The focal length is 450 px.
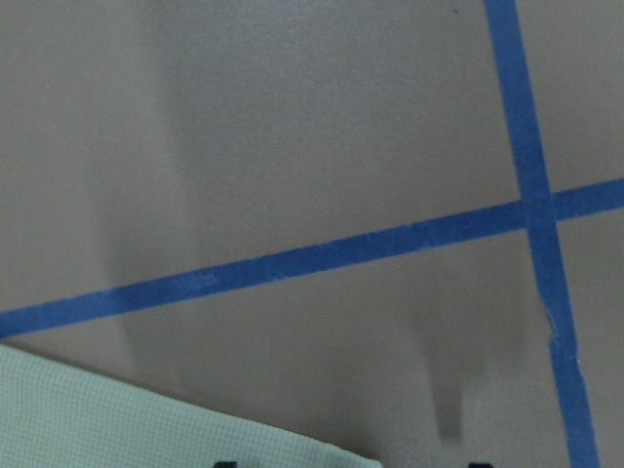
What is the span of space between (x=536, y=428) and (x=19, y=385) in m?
0.196

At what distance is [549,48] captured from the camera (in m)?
0.152

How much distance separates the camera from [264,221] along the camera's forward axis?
0.536 ft

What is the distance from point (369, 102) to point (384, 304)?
7.2cm

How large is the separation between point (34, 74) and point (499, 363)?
0.199m

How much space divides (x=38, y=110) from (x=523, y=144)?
174 millimetres

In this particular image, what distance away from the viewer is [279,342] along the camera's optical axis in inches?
6.58

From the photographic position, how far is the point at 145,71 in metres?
0.162

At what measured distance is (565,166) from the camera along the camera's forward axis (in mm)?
155

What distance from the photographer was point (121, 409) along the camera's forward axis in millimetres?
170

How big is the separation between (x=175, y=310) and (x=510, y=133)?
136 mm

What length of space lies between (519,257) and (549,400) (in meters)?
0.053

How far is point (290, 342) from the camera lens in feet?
0.547

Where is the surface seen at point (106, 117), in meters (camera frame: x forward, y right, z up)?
(0.164, -0.075, 0.042)

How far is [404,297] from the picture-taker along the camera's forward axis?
16.2cm

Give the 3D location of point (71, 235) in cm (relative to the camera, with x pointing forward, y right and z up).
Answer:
(16.8, -9.0, -0.1)

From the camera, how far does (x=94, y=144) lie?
165 millimetres

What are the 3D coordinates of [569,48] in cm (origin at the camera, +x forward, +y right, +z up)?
(15.2, 8.7, 6.2)
